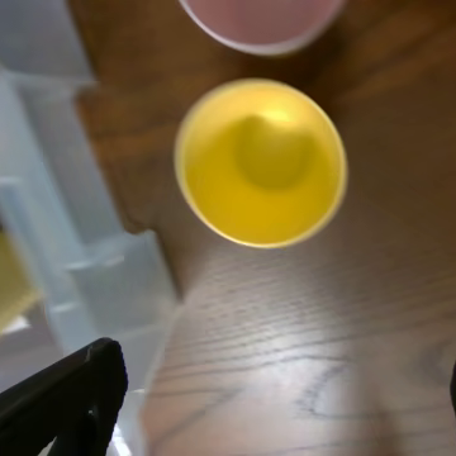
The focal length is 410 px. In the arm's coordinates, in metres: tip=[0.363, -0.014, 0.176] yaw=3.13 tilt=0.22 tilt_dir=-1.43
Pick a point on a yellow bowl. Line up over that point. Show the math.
Yellow bowl: pixel (262, 170)
Spot straight below the gripper: (293, 220)
Gap right in the image ≈ -0.020 m
Gap up in the image ≈ 0.034 m
Image right, in the arm's axes = (cos(yaw), sin(yaw)) = (cos(3.13), sin(3.13)) = (-1.000, 0.012)
Image up, in the arm's axes = (-sin(yaw), cos(yaw)) = (-0.012, -1.000)
Move = gap right · image right + gap up · image up = -0.020 · (-1.000, 0.012) + 0.034 · (-0.012, -1.000) = (0.020, -0.034) m
New position = tip + move = (0.363, -0.014) + (0.020, -0.034) = (0.383, -0.048) m
Length of the move = √(0.020² + (-0.034)²) = 0.039 m
Lined up before moving (within 0.02 m)? 0.039 ≥ 0.02, so no
